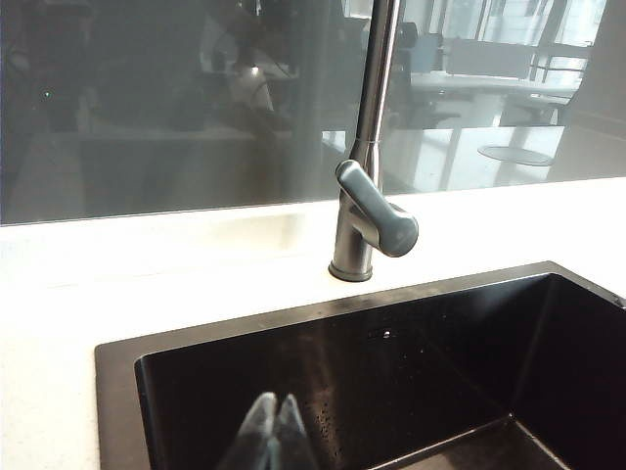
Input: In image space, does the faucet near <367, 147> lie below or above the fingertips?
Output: above
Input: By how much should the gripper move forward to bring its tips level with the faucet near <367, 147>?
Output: 33.5 centimetres
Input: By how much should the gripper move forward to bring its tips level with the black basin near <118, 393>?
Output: 13.7 centimetres
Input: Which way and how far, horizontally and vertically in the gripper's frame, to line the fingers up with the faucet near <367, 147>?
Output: right 4.9 centimetres and down 4.8 centimetres
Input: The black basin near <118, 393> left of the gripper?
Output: yes
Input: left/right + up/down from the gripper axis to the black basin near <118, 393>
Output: left 12.3 centimetres and down 14.9 centimetres
